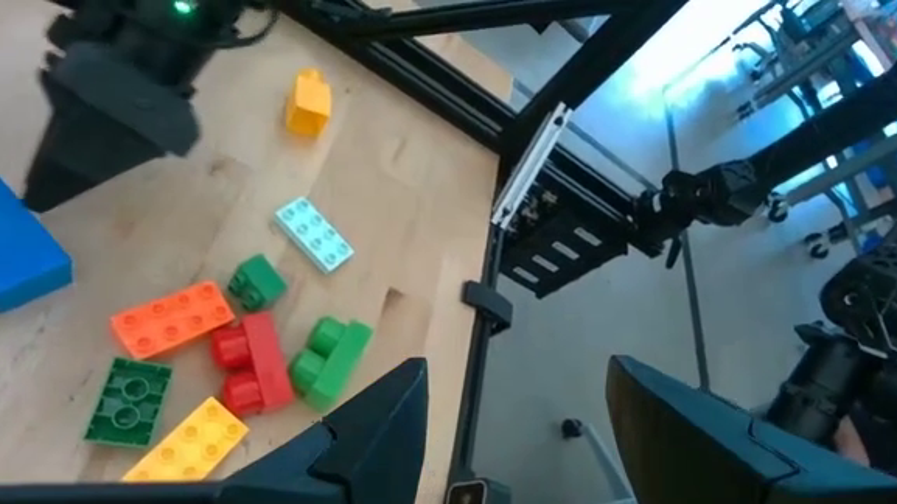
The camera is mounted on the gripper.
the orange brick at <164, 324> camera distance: 310 millimetres
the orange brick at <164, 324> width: 32 millimetres
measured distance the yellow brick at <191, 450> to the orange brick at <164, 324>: 80 millimetres
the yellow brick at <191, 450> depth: 290 millimetres
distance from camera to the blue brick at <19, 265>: 271 millimetres
